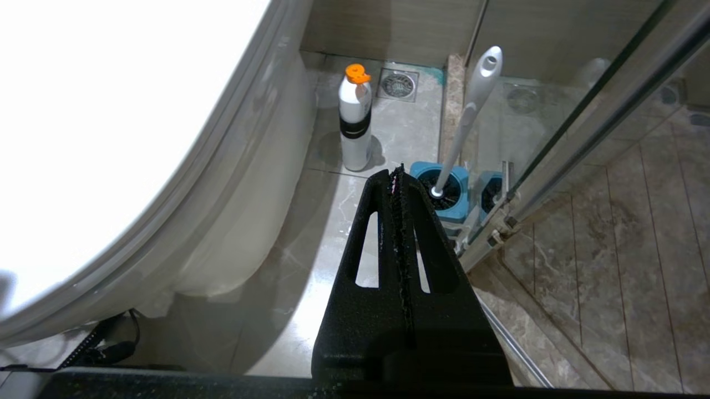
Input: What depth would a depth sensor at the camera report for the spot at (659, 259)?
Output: 69.1 centimeters
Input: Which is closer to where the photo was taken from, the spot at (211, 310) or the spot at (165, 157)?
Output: the spot at (165, 157)
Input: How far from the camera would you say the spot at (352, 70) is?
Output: 56.8 centimeters
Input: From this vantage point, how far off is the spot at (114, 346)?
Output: 63.9 centimeters
